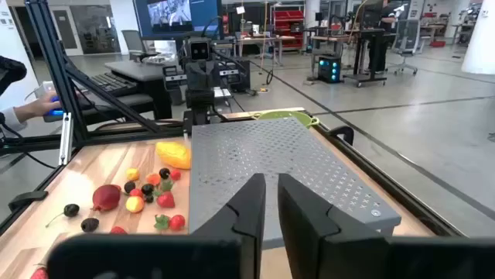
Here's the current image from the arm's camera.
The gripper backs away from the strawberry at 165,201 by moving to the right.
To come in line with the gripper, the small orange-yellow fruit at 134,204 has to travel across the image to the right.
